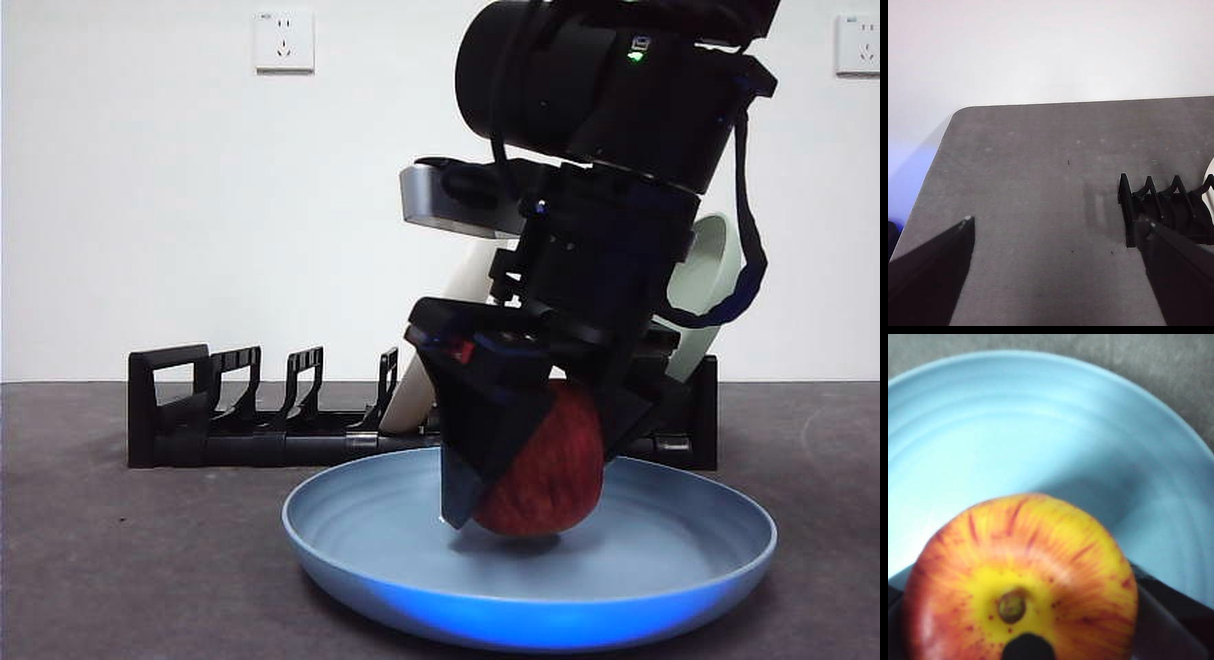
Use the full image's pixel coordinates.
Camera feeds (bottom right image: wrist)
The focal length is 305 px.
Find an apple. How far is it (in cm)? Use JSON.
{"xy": [1021, 582], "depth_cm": 8.1}
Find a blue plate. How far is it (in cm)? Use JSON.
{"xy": [937, 449], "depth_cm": 14.5}
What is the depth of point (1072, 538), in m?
0.08
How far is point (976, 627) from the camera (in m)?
0.08
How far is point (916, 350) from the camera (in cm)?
15.0
